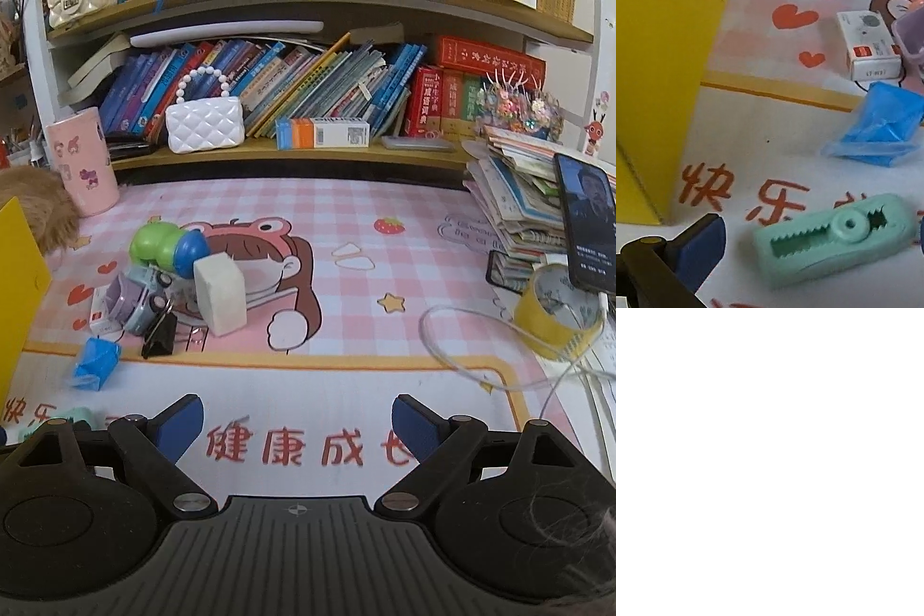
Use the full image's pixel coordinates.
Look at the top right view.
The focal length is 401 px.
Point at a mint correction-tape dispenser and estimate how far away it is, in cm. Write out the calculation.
Position in the image: (834, 239)
Endpoints: (829, 209), (846, 270)
Size in pixels = √((846 − 829)² + (270 − 209)²) = 63 px
Real size ≈ 2.6 cm
Distance = focal length × real size / size in pixels = 401 × 2.6 / 63 = 16.5 cm
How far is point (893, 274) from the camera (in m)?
0.159
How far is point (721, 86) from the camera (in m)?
0.231
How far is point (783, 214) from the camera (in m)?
0.177
